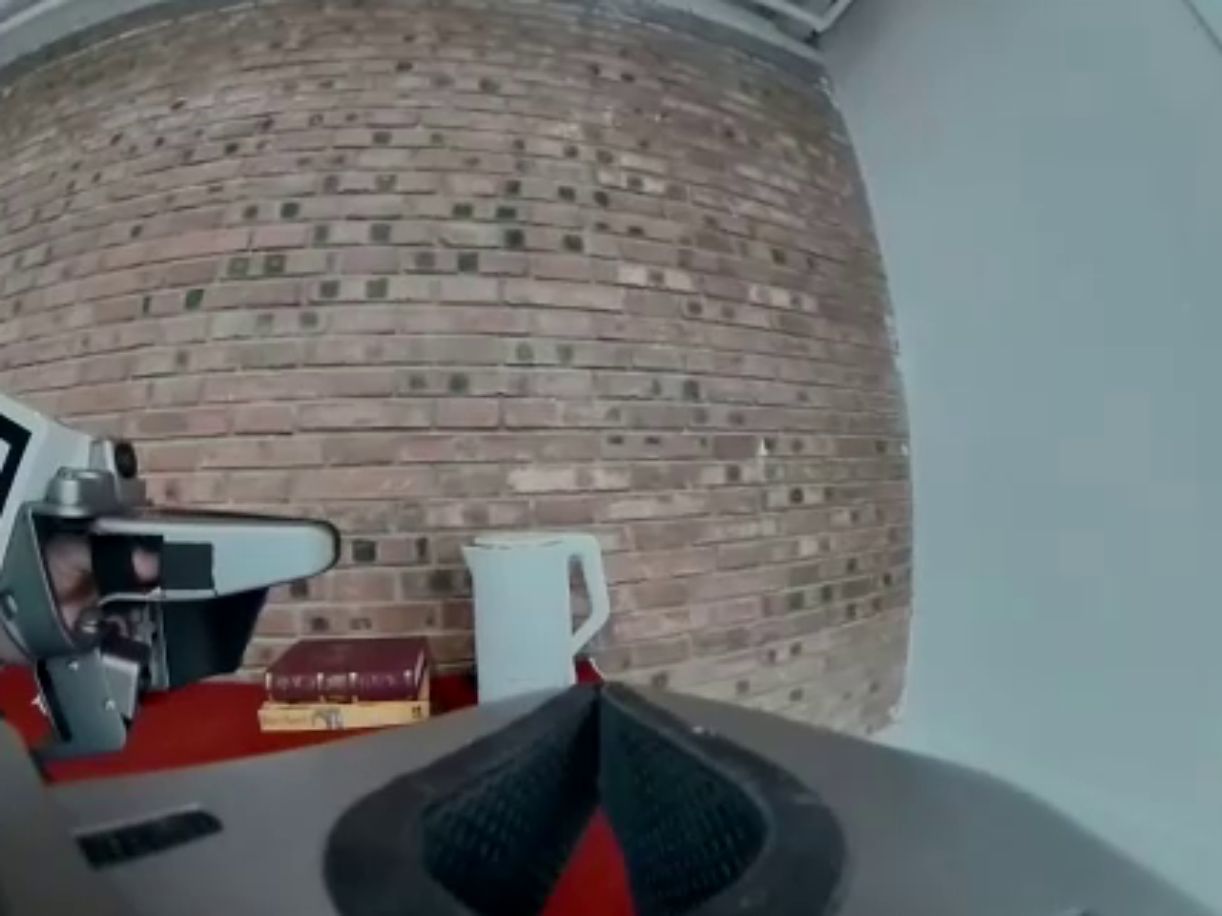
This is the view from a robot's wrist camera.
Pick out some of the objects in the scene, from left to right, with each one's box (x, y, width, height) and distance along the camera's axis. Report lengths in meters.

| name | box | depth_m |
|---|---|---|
| yellow book | [258, 698, 171, 35] | 0.470 |
| dark red book | [266, 638, 163, 66] | 0.528 |
| white pitcher | [464, 532, 146, 169] | 0.587 |

